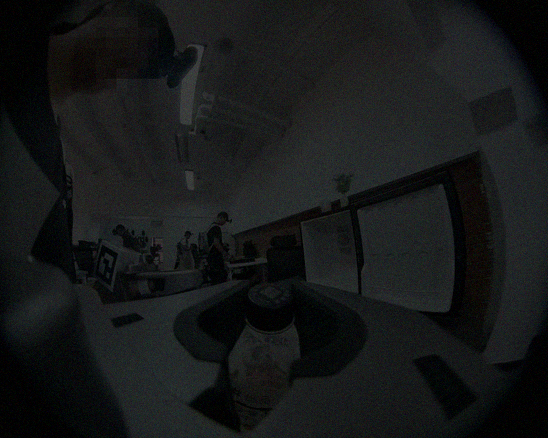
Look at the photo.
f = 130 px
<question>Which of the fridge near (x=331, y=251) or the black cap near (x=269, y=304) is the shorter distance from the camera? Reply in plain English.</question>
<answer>The nearer to the camera, of the fridge near (x=331, y=251) and the black cap near (x=269, y=304), is the black cap.</answer>
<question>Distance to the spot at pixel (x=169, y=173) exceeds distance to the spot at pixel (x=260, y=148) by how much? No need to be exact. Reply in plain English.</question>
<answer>How much farther the spot at pixel (x=169, y=173) is than the spot at pixel (x=260, y=148) from the camera: 80 cm.</answer>
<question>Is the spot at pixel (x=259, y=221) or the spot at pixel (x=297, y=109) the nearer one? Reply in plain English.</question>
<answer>When the spot at pixel (x=259, y=221) and the spot at pixel (x=297, y=109) are compared by distance to the camera, the closer is the spot at pixel (x=297, y=109).</answer>
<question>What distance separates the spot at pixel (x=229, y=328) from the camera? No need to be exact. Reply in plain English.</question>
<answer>The camera is separated from the spot at pixel (x=229, y=328) by 7 cm.</answer>
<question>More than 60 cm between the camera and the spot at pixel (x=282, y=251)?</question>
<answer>yes</answer>
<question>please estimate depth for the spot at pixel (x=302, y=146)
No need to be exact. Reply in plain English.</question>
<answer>The image puts the spot at pixel (x=302, y=146) at a depth of 165 cm.</answer>
